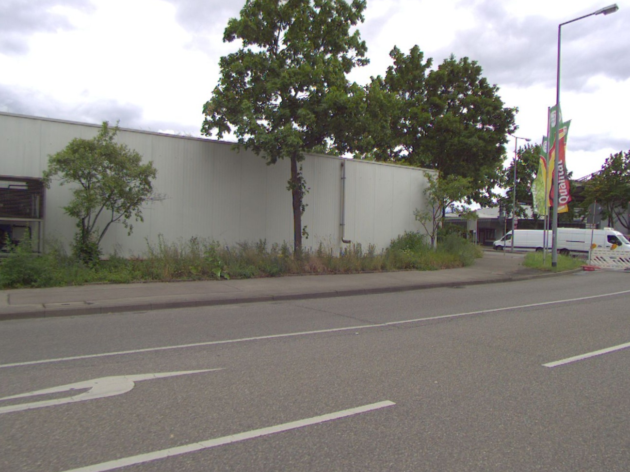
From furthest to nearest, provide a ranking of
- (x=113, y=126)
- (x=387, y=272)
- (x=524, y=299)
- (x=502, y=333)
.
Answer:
1. (x=387, y=272)
2. (x=113, y=126)
3. (x=524, y=299)
4. (x=502, y=333)

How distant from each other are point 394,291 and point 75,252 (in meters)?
8.98

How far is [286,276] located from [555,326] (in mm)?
7606

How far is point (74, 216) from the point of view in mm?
14633

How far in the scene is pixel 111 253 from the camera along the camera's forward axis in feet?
47.4

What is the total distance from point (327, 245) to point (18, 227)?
11767mm

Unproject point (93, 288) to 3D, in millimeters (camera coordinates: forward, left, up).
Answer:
(10672, 5119, -1166)

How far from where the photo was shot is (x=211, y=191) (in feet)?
57.3

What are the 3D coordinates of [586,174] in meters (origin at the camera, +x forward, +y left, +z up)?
(64.44, -34.87, 7.65)

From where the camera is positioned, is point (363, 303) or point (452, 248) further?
point (452, 248)

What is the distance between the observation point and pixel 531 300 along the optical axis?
12148 mm

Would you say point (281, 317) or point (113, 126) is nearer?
point (281, 317)

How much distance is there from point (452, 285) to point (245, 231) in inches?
308

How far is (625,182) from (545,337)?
205 ft

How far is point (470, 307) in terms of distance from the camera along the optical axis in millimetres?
10714

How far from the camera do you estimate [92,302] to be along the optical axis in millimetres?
9152

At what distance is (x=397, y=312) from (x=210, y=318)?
379 centimetres

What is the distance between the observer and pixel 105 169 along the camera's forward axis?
1515 cm

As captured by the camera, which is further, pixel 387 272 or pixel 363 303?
pixel 387 272

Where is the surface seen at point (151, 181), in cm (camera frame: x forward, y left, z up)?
(1606, 564, 181)

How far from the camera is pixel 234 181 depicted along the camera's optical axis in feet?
58.9

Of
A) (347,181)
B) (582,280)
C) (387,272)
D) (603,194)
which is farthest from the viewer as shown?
(603,194)

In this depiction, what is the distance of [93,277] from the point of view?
38.7 feet
